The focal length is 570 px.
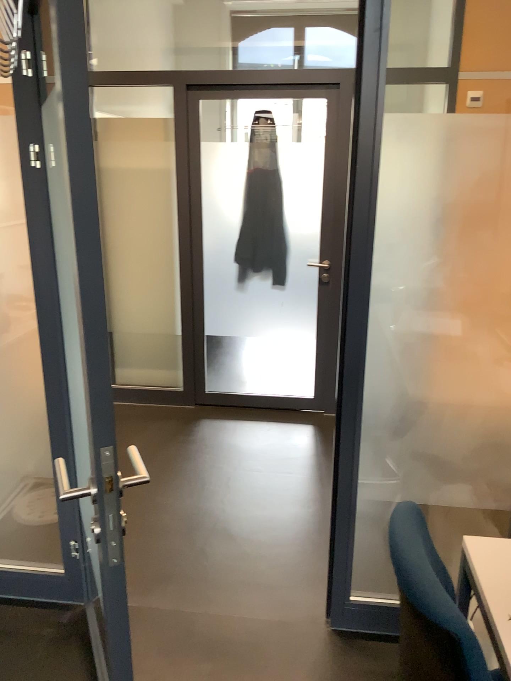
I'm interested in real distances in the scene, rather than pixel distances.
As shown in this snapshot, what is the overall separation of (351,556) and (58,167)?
1793 millimetres

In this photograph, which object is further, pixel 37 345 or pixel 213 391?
pixel 213 391

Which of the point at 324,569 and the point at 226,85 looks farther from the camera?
the point at 226,85

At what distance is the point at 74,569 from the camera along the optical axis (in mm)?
2152

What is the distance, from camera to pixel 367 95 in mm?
1551

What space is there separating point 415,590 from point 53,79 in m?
1.51

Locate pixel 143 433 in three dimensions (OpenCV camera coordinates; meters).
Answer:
(-0.70, 0.63, 3.57)

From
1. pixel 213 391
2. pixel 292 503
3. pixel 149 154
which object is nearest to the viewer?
pixel 292 503

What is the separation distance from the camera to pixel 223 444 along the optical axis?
11.2 feet

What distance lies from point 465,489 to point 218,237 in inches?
90.1

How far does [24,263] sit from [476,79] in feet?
8.78

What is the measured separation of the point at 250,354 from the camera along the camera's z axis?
3816 millimetres

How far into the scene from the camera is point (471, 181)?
1.61 m

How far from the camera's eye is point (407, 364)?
1.80 meters

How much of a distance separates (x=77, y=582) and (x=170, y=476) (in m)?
0.94

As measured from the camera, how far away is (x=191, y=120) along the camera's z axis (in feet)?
11.3

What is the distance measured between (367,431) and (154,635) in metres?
1.04

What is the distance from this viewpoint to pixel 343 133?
3.35 metres

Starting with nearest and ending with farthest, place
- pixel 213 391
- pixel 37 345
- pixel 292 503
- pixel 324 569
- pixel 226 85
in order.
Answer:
pixel 37 345
pixel 324 569
pixel 292 503
pixel 226 85
pixel 213 391

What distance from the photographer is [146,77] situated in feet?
10.9

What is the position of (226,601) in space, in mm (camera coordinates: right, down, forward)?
(-107, 1023, 2160)

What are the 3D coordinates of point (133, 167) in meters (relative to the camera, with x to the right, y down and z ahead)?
(-0.78, -1.06, 3.64)

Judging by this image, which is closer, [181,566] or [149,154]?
[181,566]
